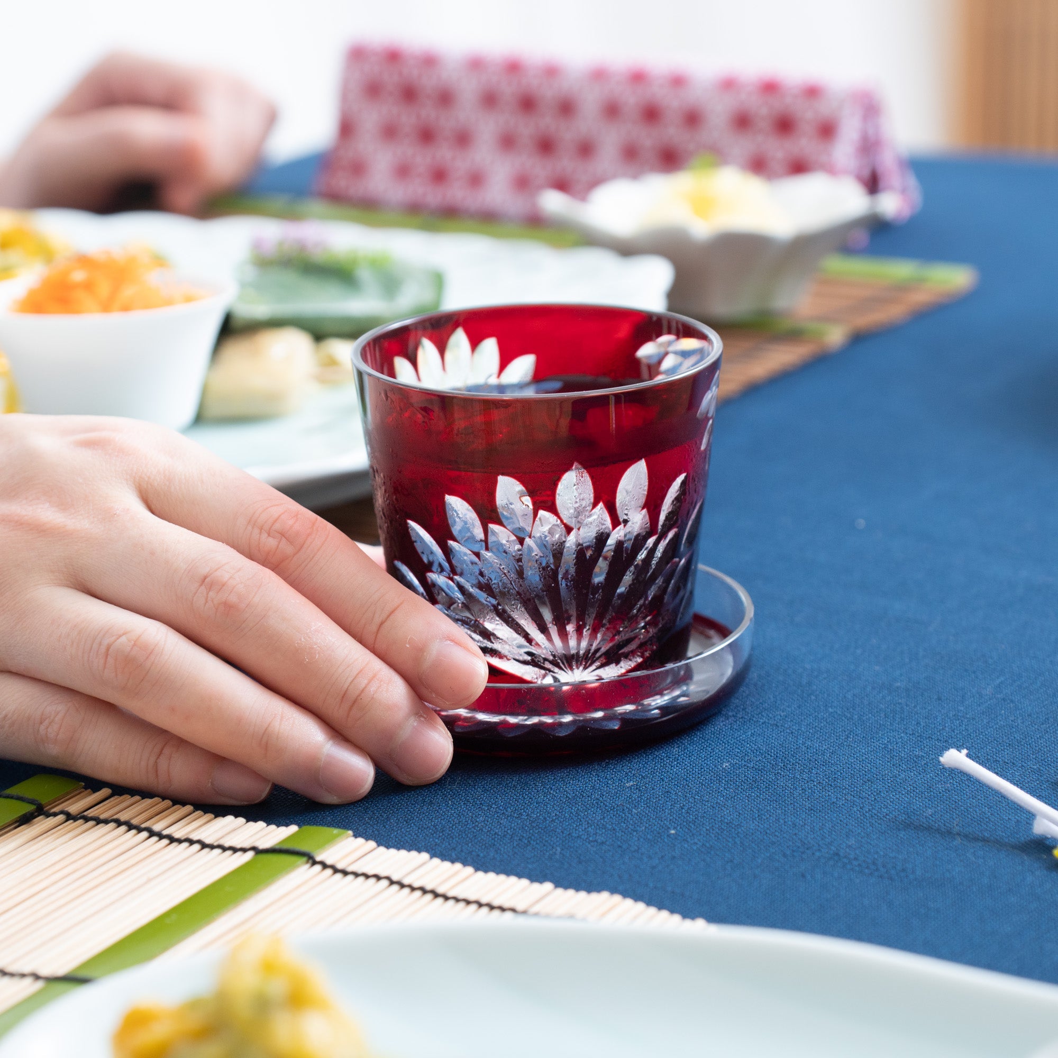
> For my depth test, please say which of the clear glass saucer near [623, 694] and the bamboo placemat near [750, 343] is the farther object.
the bamboo placemat
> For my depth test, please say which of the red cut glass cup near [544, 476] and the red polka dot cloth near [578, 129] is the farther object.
the red polka dot cloth
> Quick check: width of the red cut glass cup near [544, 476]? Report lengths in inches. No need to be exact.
3 in
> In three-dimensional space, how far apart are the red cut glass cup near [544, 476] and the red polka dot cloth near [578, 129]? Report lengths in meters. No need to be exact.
0.54 m
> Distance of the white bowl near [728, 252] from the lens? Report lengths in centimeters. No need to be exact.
70 cm
